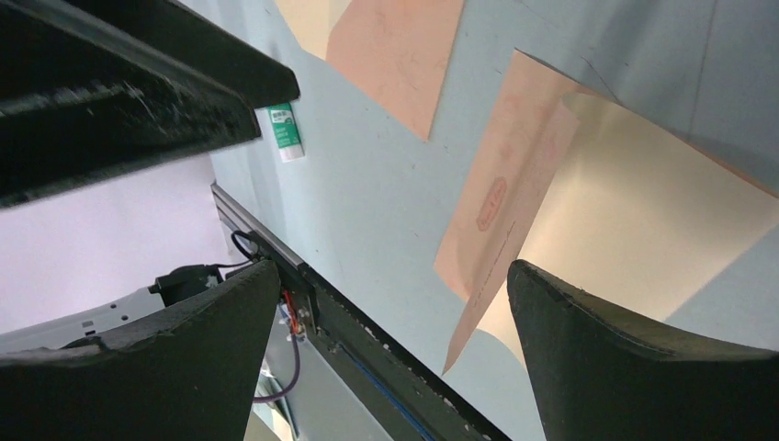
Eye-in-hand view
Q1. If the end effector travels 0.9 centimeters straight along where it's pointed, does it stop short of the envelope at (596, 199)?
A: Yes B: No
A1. A

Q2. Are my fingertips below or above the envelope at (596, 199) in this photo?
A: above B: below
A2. B

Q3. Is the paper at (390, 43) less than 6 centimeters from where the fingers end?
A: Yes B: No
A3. B

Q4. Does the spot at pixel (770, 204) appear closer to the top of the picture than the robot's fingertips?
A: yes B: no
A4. A

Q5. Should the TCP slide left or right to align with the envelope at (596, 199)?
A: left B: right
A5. B

